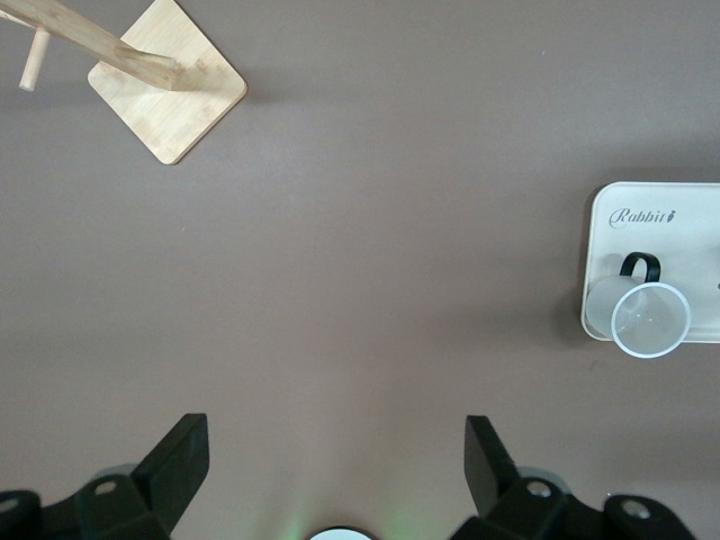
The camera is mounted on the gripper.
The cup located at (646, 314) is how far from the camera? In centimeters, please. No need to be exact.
59 centimeters

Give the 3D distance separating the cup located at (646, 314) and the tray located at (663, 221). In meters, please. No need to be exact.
0.13 meters

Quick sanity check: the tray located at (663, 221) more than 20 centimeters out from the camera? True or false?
True

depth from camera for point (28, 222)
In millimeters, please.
634 millimeters

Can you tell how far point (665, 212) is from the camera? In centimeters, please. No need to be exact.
59 centimeters

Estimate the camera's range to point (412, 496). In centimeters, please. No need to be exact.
68 centimeters

